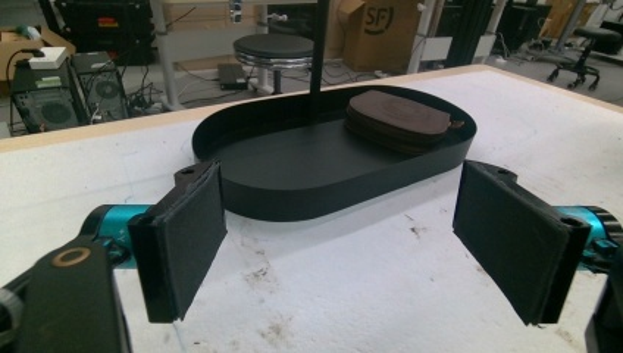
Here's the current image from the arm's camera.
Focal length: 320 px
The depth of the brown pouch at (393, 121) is 33 centimeters.
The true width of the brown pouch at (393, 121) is 10 centimeters.
